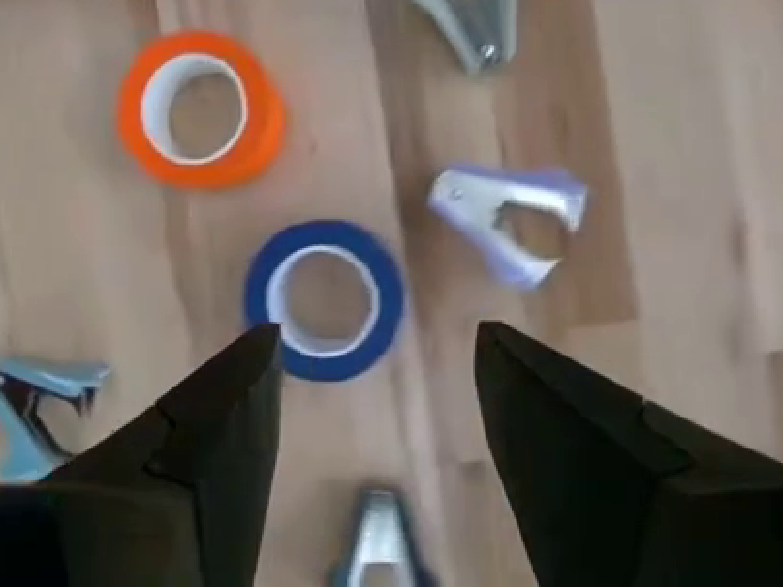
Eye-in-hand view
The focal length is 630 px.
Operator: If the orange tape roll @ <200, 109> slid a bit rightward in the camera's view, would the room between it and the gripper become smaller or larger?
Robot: smaller
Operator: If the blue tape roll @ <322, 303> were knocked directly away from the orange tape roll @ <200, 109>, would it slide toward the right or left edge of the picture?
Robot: right
